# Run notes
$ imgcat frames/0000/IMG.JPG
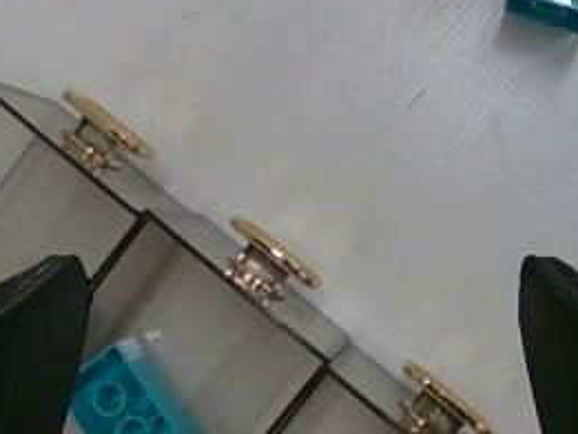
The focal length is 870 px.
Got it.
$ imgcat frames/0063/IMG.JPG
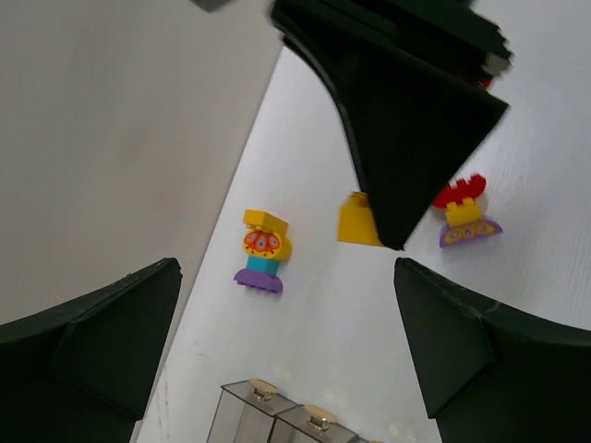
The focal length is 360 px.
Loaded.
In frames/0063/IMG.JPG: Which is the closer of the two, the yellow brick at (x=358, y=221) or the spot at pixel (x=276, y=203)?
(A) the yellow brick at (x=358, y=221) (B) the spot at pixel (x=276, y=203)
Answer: (A) the yellow brick at (x=358, y=221)
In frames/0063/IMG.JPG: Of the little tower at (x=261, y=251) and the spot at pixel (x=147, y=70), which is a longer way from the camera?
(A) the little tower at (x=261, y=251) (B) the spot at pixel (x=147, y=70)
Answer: (A) the little tower at (x=261, y=251)
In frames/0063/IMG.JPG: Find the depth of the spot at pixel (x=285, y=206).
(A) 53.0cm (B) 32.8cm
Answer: (A) 53.0cm
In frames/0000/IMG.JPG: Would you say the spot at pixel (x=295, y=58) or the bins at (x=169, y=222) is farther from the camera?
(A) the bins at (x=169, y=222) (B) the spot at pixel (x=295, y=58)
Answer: (B) the spot at pixel (x=295, y=58)
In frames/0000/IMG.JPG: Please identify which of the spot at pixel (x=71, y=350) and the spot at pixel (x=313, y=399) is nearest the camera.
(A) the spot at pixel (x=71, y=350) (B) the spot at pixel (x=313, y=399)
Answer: (A) the spot at pixel (x=71, y=350)
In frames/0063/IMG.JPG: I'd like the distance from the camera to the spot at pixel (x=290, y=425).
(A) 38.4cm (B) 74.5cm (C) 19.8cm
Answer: (A) 38.4cm
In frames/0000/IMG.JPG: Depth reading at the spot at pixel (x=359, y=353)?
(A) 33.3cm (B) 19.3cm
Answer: (A) 33.3cm
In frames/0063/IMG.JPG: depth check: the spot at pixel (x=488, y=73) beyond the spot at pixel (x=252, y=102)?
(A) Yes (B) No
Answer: (B) No
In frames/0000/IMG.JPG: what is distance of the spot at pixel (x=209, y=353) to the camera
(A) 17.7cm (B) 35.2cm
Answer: (B) 35.2cm
